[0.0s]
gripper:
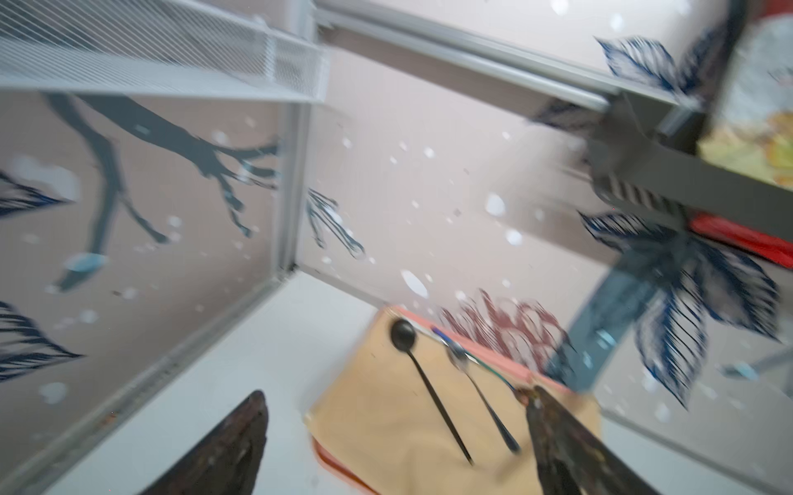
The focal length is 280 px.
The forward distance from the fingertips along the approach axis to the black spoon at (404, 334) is 28.5cm.
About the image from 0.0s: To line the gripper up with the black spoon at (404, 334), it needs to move 1.6cm to the right.
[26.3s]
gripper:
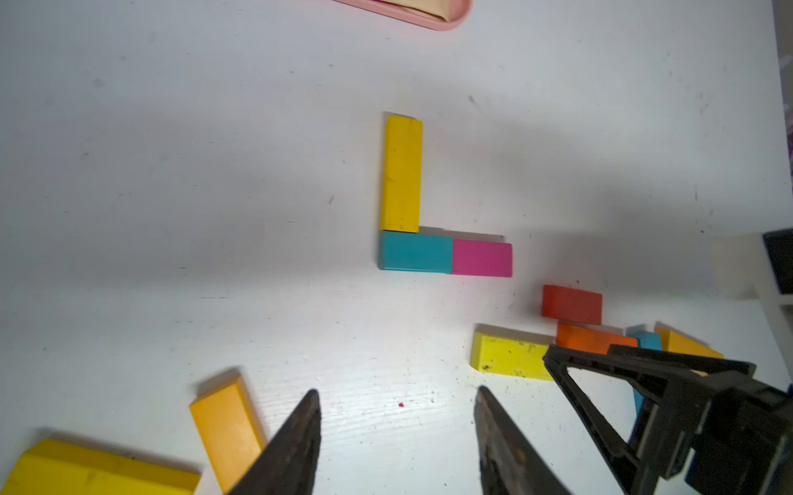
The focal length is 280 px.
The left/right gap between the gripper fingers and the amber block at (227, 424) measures 10.8cm to the left.
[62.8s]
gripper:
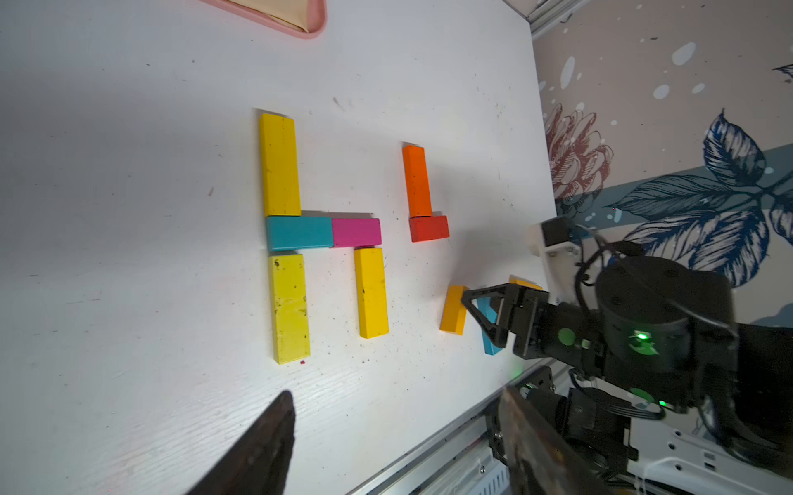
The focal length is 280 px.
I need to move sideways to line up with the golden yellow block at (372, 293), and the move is 2.4cm to the left.
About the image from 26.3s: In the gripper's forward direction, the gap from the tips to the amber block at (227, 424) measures 4.7cm.
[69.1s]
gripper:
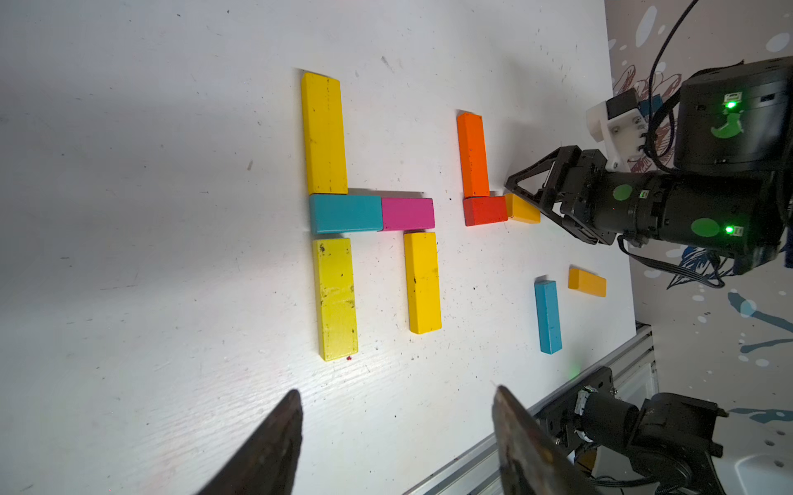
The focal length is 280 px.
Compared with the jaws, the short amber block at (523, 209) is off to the right.
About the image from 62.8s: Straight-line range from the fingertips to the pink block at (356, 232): 21.4cm.
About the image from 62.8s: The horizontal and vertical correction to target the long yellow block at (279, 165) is 10.6cm to the left and 3.3cm up.
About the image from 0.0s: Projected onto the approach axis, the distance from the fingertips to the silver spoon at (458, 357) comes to 26.9cm.
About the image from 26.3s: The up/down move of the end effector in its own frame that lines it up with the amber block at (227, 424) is 9.0cm down.
